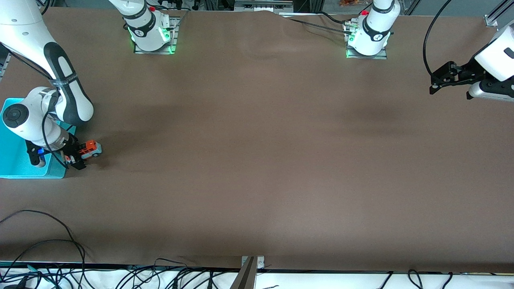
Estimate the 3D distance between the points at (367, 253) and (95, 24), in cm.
161.3
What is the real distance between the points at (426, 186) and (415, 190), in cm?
4.7
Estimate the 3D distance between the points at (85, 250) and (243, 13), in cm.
124.0
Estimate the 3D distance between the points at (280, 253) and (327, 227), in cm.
20.2
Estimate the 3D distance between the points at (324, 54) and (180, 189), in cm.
89.0
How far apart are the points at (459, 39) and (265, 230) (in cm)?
130.1
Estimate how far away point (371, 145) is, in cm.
110.0
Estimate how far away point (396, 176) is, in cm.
106.4
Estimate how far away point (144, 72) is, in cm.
121.9
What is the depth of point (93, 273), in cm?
95.3
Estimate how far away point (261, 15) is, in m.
1.295
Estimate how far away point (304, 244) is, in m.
0.981
